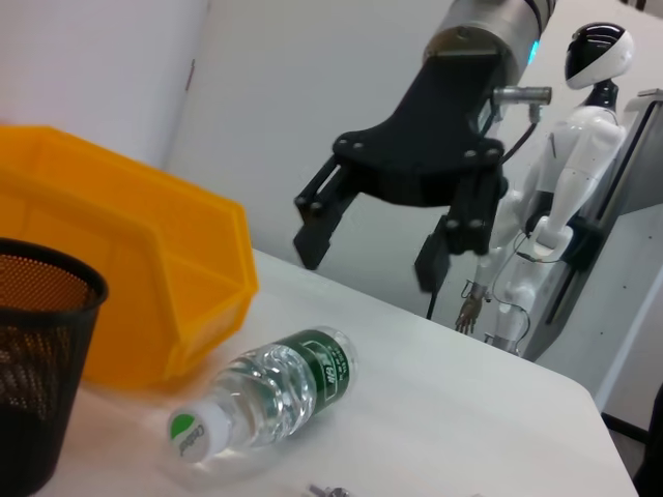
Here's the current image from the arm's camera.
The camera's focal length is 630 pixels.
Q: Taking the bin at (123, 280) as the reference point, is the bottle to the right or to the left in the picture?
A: right
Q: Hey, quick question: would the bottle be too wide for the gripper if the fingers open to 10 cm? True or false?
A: False.
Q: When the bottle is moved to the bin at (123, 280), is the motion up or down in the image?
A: up
